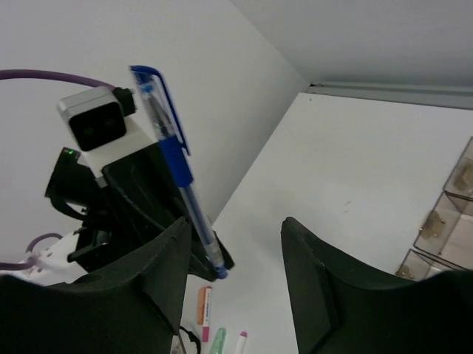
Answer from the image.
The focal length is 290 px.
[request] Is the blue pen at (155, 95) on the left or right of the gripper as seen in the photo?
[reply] left
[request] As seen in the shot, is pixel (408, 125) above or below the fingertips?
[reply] above
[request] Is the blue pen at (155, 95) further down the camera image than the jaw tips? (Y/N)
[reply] N
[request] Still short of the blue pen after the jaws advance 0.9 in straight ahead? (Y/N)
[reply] Y
